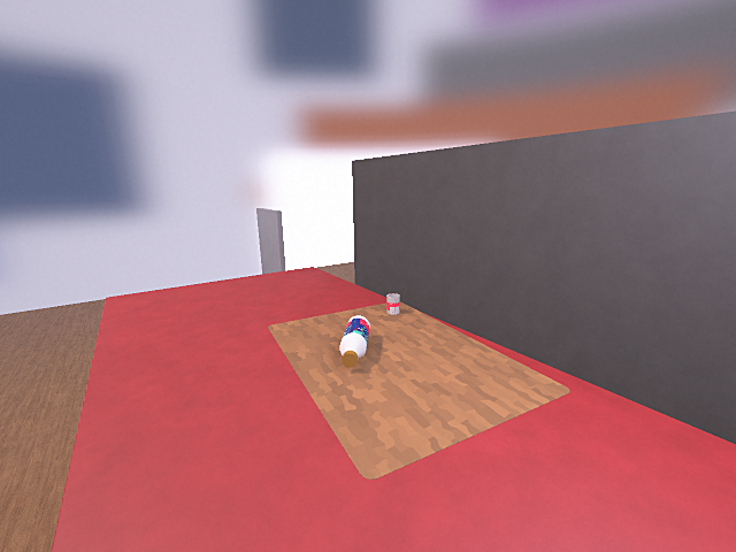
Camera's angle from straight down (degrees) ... 75
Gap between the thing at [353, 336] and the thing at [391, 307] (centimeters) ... 16.0
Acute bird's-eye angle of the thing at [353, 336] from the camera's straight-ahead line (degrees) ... 5
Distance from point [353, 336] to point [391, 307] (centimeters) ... 28.0
